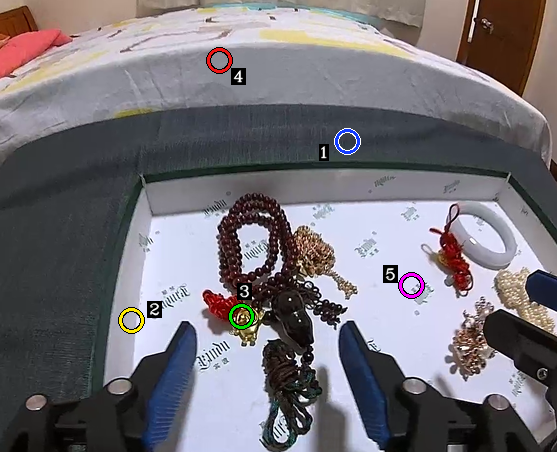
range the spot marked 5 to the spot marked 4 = 39 cm
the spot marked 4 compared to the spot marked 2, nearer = the spot marked 2
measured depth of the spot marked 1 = 33 cm
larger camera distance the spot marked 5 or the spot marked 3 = the spot marked 5
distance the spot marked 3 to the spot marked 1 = 25 cm
